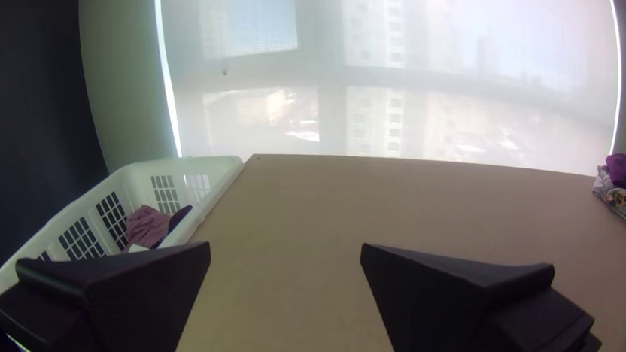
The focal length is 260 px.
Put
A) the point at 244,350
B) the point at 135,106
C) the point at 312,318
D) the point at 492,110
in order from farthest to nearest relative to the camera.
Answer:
the point at 135,106 > the point at 492,110 > the point at 312,318 > the point at 244,350

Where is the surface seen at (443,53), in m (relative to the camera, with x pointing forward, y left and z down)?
(0.618, -0.382, -0.348)

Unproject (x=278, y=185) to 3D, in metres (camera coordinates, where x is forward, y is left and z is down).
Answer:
(0.468, 0.062, 0.017)

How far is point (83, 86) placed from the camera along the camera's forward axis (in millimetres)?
830

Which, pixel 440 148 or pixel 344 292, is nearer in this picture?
pixel 344 292

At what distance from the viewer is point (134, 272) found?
52 mm

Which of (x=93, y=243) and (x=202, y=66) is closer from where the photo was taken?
(x=93, y=243)

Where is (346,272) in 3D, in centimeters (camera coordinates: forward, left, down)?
(27.6, -3.9, 10.8)

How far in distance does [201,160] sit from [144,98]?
538mm

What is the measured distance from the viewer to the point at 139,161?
975mm

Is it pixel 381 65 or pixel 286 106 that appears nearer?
pixel 381 65

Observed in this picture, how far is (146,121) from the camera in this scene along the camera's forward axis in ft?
2.883

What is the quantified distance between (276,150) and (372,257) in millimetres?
762

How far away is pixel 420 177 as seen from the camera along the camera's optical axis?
479 millimetres

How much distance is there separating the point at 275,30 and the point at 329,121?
0.319 meters

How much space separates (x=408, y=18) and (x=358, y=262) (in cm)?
65.8

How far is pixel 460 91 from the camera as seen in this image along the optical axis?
65.3cm

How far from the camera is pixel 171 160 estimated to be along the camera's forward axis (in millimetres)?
599

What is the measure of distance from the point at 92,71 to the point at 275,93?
3.063ft

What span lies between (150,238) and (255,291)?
0.481 m

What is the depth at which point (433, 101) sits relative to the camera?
0.684 m

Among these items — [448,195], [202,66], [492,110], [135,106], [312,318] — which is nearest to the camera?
[312,318]

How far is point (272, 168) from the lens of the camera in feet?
1.754
